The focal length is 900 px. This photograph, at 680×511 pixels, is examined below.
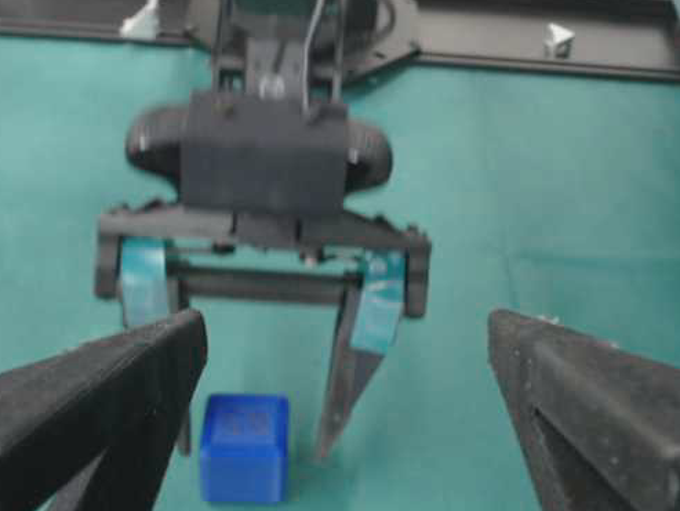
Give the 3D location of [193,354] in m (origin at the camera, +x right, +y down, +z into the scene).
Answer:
(-0.025, 0.017, 0.152)

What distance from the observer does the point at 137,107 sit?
666mm

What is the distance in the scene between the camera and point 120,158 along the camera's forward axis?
616 millimetres

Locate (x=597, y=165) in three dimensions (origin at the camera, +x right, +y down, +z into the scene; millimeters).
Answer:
(192, -67, 669)

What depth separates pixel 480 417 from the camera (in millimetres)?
473

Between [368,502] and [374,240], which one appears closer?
[374,240]

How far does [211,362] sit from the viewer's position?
48.3 cm

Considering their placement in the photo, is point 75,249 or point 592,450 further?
point 75,249

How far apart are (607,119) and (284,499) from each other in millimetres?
443

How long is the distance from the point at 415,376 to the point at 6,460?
41.3cm

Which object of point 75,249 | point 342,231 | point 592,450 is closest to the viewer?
point 592,450

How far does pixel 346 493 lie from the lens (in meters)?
0.43

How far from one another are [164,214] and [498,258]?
28.4 centimetres

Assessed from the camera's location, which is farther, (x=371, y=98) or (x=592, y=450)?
(x=371, y=98)

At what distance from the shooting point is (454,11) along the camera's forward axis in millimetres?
820

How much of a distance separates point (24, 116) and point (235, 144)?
0.38 meters

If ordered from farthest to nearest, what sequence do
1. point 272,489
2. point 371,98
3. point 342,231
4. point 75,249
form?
point 371,98, point 75,249, point 272,489, point 342,231

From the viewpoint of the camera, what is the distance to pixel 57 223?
55.8 centimetres

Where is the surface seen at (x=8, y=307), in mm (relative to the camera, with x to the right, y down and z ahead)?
(-183, 29, 500)

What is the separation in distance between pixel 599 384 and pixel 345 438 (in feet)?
1.17

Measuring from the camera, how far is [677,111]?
0.74 m

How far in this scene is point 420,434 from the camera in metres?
0.46

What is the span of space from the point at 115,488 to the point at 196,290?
245 millimetres
